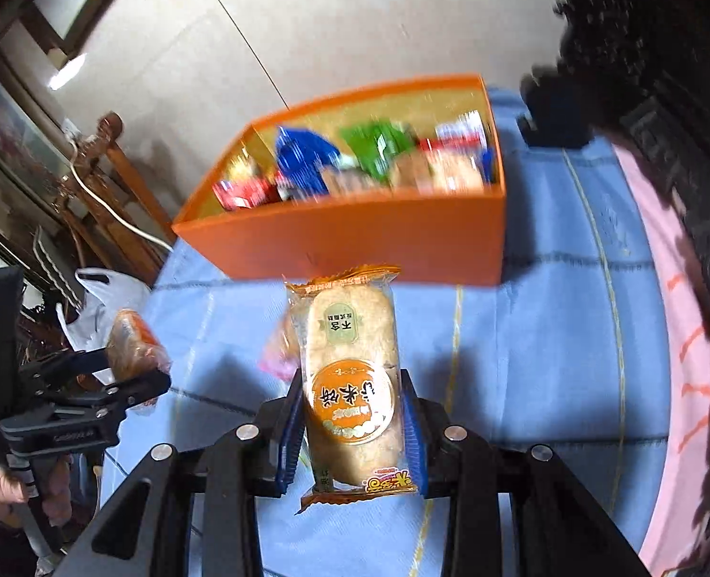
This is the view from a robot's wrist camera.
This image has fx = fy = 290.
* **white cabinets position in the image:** Not in the image.
* **orange box position in the image:** (x=352, y=236)
